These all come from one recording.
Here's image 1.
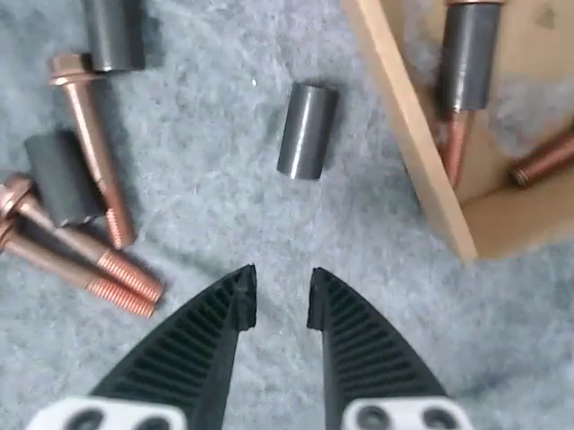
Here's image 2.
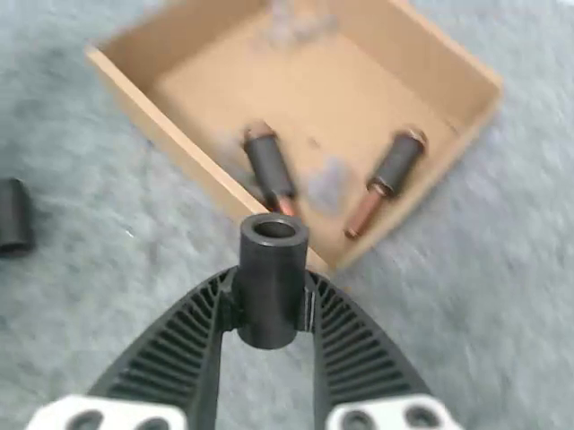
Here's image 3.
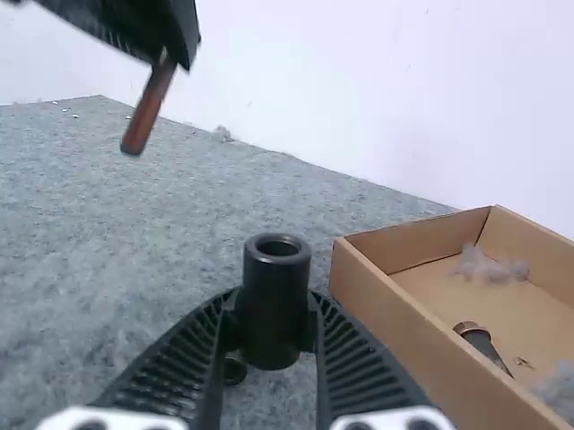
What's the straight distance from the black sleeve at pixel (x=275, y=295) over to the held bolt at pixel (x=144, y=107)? The distance is about 9.9 centimeters.
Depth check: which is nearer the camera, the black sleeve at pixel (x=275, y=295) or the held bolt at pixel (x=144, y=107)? The black sleeve is nearer.
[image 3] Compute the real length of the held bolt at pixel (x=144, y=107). 4.4 centimeters.
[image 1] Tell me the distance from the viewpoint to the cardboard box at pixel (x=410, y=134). It's about 13.0 centimeters away.
